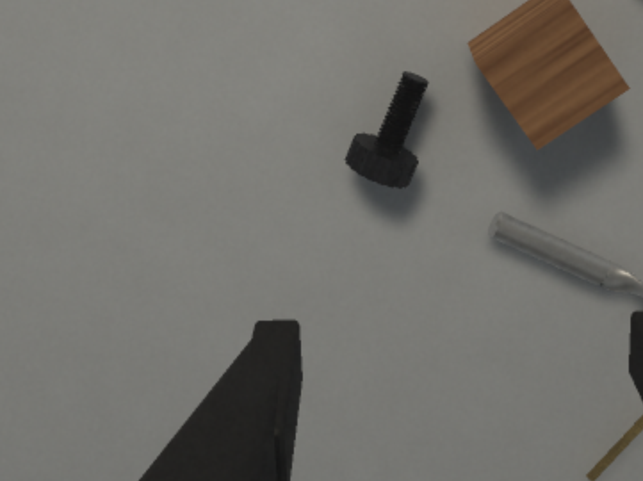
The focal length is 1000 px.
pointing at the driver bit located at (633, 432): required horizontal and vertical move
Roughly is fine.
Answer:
Right 88 mm, down 158 mm.
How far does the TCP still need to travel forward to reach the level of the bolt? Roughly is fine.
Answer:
About 207 mm.
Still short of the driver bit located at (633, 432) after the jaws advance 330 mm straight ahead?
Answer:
No.
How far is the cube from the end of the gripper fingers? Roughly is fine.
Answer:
About 193 mm.
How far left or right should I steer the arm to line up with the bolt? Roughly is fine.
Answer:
Left 6 mm.
